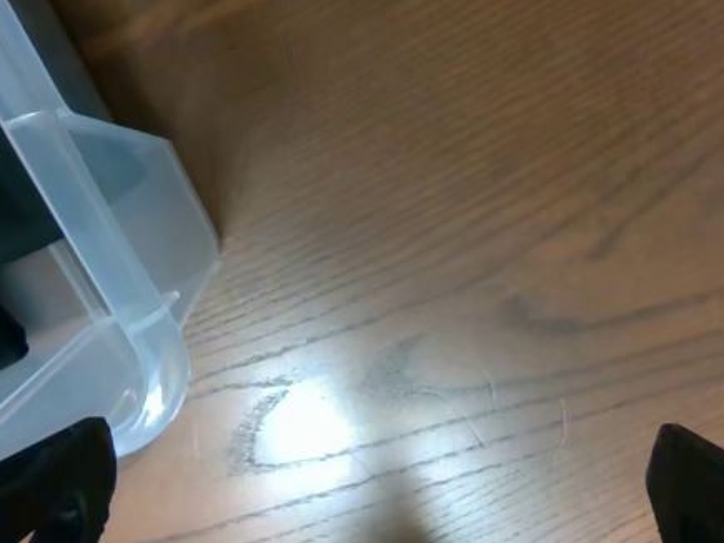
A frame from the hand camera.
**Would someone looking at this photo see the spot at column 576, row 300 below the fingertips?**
No.

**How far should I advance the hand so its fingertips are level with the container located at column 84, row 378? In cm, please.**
Approx. 16.1 cm.

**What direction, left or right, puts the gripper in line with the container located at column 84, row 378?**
Left, I think.

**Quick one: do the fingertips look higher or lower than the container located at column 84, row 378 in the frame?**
In the frame, the fingertips appear lower than the container located at column 84, row 378.

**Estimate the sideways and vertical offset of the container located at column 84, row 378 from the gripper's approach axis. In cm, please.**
It's 15.8 cm to the left and 10.0 cm down.

